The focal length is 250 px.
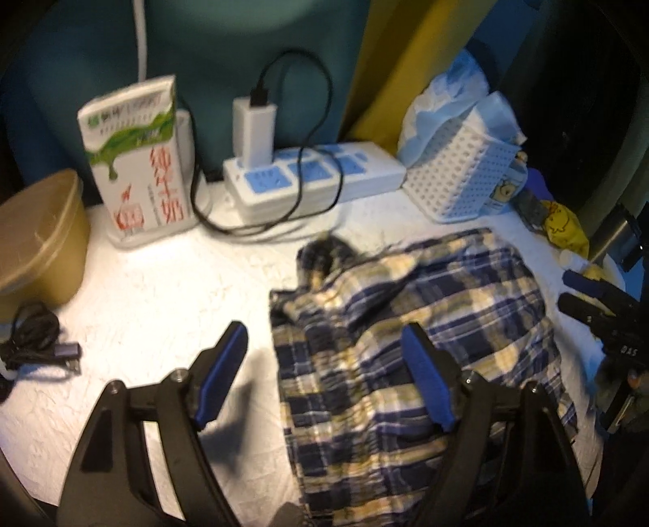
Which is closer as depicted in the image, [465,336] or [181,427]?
[181,427]

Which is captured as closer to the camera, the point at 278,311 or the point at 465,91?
the point at 278,311

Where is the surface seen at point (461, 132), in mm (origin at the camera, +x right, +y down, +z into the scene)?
(130, -122, 183)

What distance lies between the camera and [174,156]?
0.432 feet

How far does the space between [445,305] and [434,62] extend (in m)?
0.23

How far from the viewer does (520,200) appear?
312mm

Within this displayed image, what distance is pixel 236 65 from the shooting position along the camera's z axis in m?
0.14

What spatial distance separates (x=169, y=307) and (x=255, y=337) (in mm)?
65

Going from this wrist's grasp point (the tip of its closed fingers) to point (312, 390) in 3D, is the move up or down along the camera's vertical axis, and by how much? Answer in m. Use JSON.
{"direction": "down", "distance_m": 0.030}

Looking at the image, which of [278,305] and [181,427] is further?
[278,305]

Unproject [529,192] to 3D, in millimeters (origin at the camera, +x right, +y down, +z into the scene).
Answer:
(351, -118, 300)

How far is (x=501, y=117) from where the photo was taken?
14.7 centimetres

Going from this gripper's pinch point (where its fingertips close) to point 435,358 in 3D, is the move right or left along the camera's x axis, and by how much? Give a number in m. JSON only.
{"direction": "right", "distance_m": 0.043}

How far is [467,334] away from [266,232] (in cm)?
16.9

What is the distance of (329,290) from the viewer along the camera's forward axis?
14.2cm

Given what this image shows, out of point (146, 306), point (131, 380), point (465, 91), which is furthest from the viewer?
point (465, 91)

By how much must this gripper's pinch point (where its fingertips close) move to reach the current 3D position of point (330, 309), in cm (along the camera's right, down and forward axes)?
(0.4, -0.9, 0.6)

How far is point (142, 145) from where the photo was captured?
0.366 feet

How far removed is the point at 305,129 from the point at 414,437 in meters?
0.26

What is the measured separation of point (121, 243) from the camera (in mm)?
153

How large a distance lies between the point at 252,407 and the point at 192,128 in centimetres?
22.2

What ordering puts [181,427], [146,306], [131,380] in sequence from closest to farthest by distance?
[181,427] → [131,380] → [146,306]

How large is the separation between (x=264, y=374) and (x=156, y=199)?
14.3 centimetres

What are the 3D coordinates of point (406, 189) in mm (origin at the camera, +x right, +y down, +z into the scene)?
(99, -86, 276)

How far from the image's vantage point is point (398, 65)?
0.580 feet

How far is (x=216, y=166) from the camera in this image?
215 mm

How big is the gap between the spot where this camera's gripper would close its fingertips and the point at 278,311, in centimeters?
2.7
